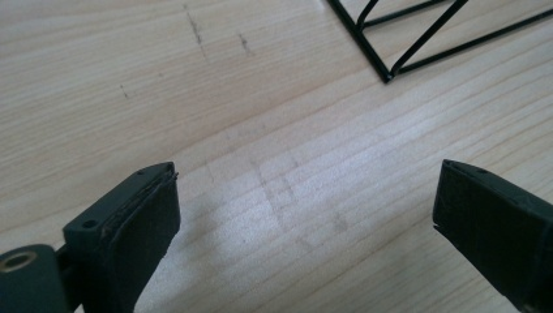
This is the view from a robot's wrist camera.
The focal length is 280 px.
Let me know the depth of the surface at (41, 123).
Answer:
130 mm
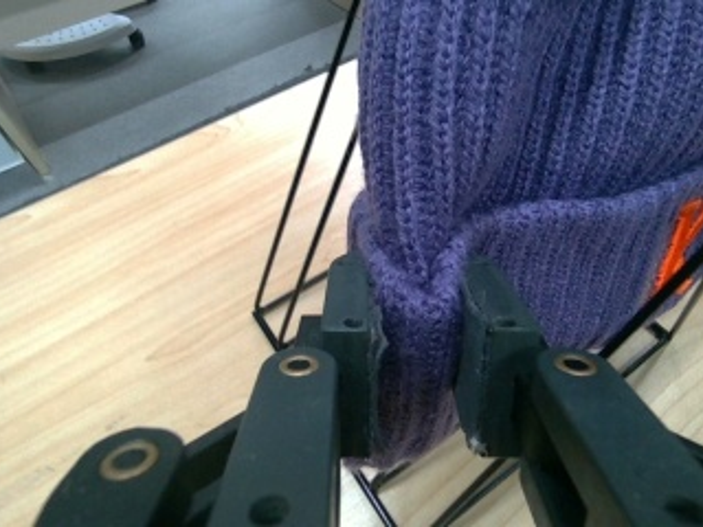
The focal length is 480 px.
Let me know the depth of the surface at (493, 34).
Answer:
72 mm
